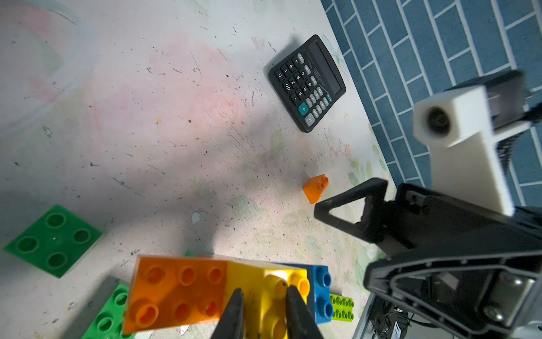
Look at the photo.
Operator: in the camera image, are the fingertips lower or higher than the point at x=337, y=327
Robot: Higher.
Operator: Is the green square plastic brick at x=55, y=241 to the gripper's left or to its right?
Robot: Left.
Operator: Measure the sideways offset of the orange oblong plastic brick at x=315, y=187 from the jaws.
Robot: 8.1 cm to the right.
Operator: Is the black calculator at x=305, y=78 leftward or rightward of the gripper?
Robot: Right.
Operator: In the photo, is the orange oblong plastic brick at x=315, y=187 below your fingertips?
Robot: No.
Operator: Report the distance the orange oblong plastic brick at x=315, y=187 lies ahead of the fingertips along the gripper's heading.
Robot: About 20.6 cm.
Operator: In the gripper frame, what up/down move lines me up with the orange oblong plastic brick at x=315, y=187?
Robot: 5.8 cm down.
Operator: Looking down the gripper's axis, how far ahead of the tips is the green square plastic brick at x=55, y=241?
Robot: About 2.7 cm.
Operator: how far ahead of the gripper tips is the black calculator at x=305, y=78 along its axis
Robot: About 32.3 cm.
